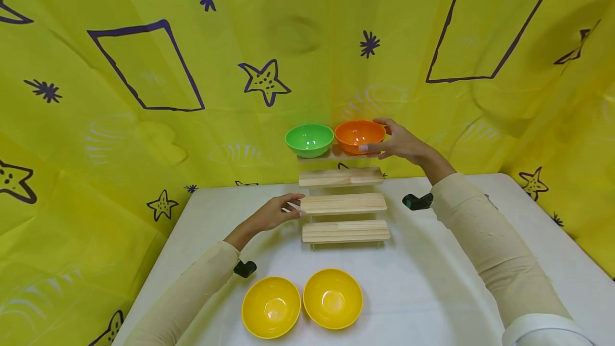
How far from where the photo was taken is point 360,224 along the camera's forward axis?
53.1cm

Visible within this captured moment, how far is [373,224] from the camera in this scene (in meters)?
0.530

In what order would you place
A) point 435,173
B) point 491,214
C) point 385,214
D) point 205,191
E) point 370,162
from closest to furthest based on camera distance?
point 491,214 < point 435,173 < point 385,214 < point 370,162 < point 205,191

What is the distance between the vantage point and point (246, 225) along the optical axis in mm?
480

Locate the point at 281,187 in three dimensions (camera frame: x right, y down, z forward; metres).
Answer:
(-0.071, 0.050, 0.730)

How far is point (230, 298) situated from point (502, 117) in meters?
0.767

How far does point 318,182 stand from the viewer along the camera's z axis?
544 millimetres

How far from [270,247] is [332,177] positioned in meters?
0.252

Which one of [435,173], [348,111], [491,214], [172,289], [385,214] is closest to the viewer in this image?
[491,214]

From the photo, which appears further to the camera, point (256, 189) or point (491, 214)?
point (256, 189)

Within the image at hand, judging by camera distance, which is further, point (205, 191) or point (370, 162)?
point (205, 191)

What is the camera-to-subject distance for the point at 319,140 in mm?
546

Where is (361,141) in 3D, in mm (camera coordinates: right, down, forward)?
(136, -83, 538)

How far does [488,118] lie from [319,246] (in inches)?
20.86

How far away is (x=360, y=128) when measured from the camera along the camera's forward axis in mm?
540

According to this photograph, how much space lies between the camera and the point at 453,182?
1.221 feet

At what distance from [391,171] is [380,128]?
219mm

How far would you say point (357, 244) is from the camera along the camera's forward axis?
554mm

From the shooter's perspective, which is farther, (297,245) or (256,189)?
(256,189)

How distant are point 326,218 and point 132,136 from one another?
0.575 metres

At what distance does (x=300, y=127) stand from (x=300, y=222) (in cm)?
28.4

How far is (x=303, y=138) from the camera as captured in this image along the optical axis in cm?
54.2

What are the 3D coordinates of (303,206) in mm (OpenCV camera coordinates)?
(0, 86, 543)
